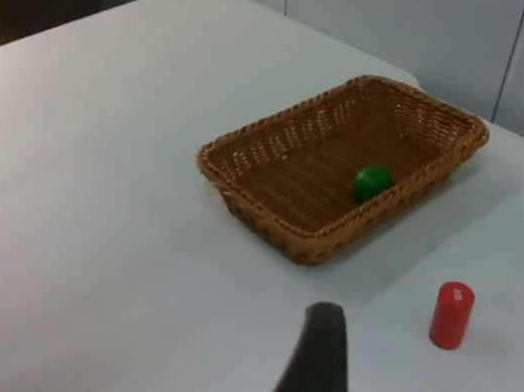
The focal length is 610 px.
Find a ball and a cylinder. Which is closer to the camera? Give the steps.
Ball: pixel (373, 183), depth ≈ 63.8 cm
Cylinder: pixel (451, 315), depth ≈ 51.2 cm
Comparison: 51.2 < 63.8
Closer to the camera: cylinder
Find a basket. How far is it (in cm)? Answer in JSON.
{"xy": [253, 209], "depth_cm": 58.2}
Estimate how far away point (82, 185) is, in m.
0.69
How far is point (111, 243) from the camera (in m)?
0.62
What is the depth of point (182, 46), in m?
0.96
